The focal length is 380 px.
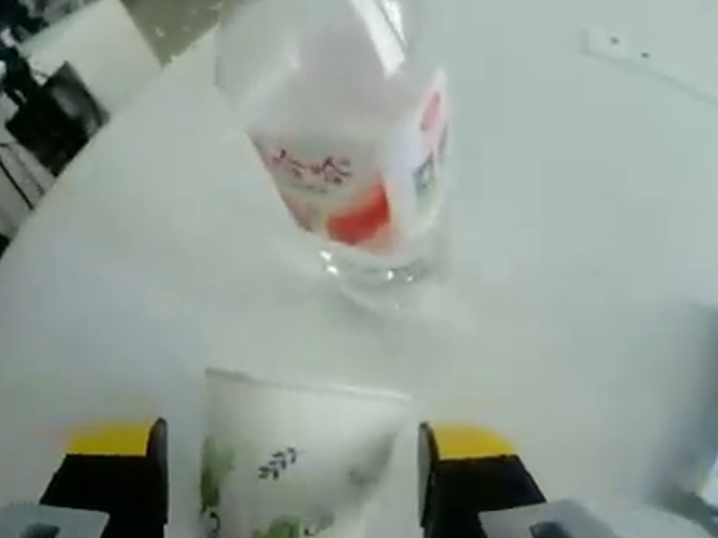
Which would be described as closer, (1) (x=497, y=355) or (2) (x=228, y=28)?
(2) (x=228, y=28)

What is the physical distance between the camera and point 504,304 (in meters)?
0.169

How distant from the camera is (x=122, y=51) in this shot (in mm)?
1335

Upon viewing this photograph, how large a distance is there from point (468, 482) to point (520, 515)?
0.057 ft

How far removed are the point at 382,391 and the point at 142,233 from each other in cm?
19.8

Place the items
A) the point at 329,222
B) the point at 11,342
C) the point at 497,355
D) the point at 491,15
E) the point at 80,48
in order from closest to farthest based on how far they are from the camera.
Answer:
1. the point at 329,222
2. the point at 497,355
3. the point at 11,342
4. the point at 491,15
5. the point at 80,48

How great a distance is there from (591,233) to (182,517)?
0.245 m

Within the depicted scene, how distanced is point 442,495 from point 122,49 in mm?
1972

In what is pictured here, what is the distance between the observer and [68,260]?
248mm

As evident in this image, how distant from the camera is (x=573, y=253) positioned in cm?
17.3

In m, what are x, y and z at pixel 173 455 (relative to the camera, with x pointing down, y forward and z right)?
(0.094, 0.159, -0.087)

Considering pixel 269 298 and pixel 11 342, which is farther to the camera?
pixel 11 342

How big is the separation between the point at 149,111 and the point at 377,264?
1.111ft

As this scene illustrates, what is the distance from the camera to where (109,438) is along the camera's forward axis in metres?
0.077

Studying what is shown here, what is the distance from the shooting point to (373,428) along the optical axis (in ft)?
0.346

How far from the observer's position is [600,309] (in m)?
0.156

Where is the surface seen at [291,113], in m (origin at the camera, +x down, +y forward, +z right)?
(-0.036, 0.082, -0.014)

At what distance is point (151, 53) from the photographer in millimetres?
1478

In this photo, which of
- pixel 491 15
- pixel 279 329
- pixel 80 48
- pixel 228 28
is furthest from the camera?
pixel 80 48

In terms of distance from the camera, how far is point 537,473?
130mm

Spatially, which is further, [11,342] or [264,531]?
[11,342]

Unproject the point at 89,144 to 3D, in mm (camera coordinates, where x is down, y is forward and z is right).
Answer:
(-142, 342, -298)

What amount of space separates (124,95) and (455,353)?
6.344 ft
